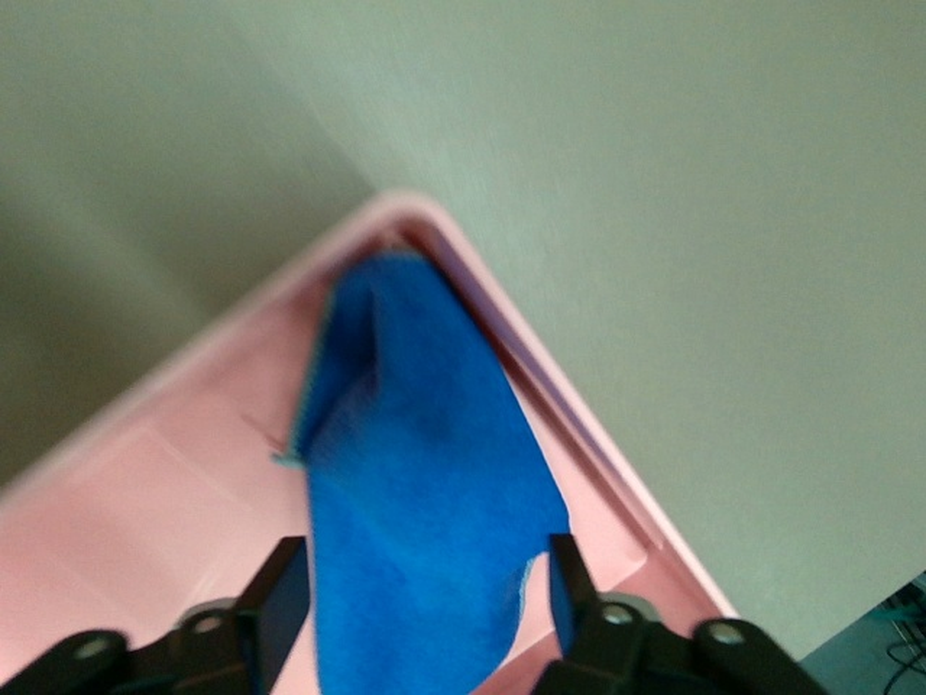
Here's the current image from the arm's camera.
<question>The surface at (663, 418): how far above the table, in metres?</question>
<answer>0.000</answer>
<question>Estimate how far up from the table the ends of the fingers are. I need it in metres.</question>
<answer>0.091</answer>
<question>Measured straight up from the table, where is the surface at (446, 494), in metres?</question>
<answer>0.021</answer>
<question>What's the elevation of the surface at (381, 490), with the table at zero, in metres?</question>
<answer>0.020</answer>
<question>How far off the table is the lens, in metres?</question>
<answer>0.235</answer>
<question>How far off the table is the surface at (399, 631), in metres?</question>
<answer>0.017</answer>
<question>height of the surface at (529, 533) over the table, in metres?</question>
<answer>0.021</answer>
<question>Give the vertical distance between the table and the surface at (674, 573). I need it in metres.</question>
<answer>0.016</answer>
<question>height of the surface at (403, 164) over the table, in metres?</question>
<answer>0.000</answer>
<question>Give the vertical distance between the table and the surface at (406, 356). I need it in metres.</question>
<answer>0.020</answer>
